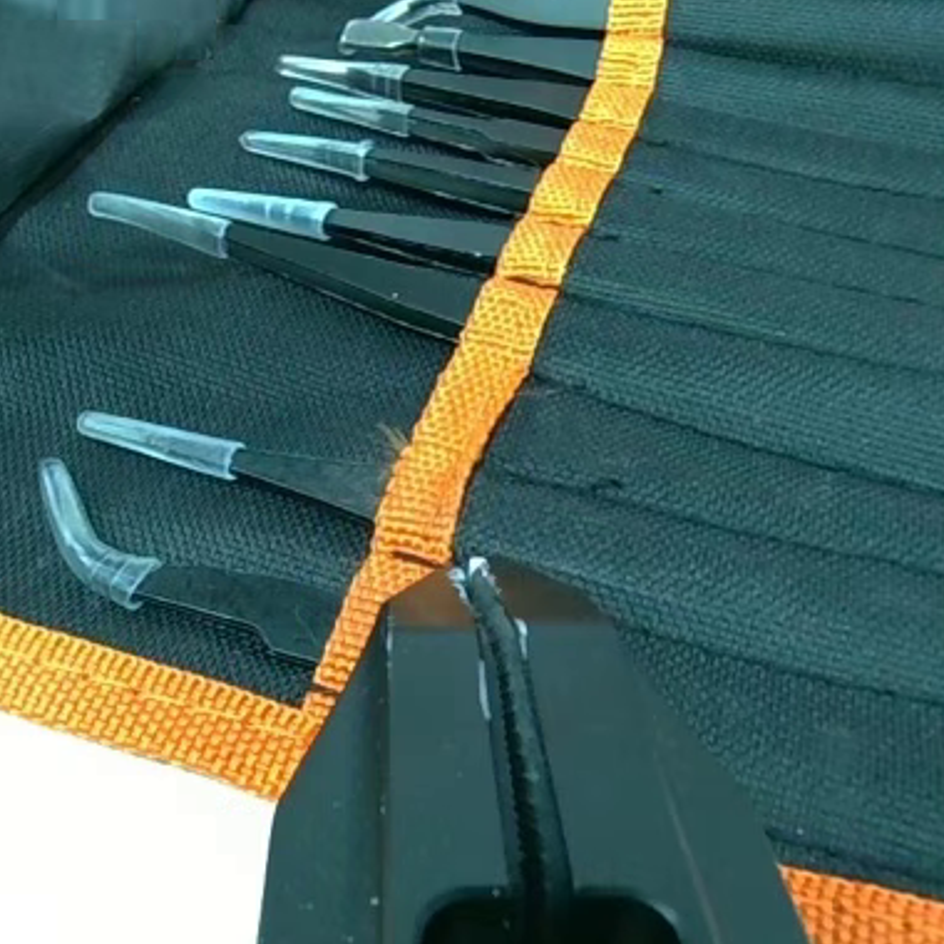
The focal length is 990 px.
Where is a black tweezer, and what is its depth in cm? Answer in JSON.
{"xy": [555, 103], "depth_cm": 16.7}
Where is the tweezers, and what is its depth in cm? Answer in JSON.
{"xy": [339, 485], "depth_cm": 12.0}
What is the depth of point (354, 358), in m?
0.14
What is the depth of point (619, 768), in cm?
6.6
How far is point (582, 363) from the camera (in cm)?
13.0
